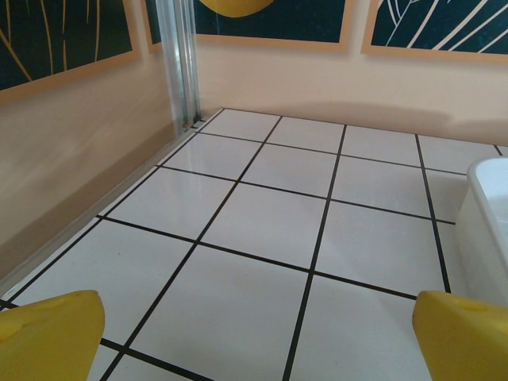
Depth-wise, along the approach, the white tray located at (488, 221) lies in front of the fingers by 105 mm.
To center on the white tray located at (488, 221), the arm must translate right.
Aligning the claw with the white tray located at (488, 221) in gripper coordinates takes 151 mm to the right and 35 mm down.
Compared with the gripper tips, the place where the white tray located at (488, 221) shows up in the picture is higher.
